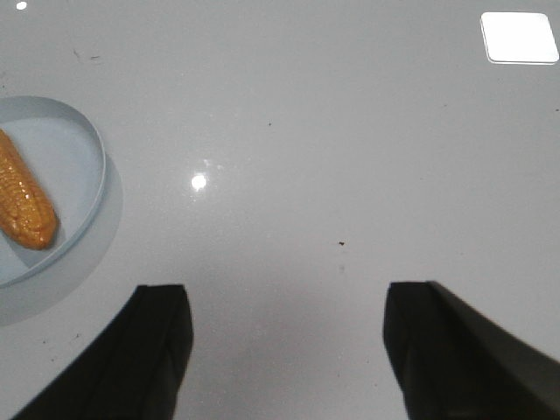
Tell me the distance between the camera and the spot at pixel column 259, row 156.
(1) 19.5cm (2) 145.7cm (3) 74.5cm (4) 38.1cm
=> 4
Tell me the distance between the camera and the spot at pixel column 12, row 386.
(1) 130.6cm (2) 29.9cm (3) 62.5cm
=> 2
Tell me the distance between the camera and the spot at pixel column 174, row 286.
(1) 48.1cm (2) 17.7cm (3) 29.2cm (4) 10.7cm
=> 4
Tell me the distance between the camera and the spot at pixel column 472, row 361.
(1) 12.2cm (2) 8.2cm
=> 2
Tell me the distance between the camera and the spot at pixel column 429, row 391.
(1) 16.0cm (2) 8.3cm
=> 2
